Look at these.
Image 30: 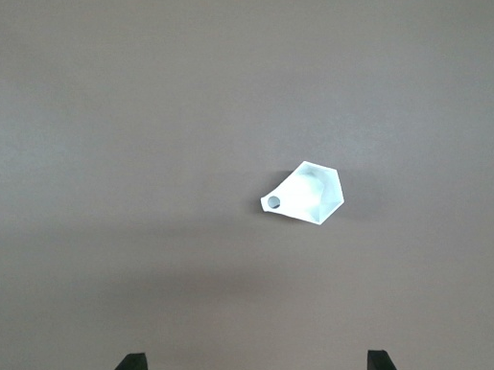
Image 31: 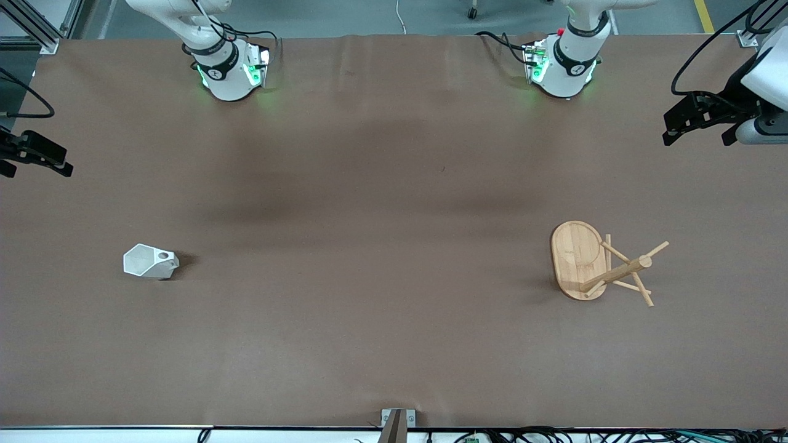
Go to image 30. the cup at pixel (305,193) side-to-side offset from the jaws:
right 0.048m
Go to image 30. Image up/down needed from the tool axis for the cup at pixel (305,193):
up
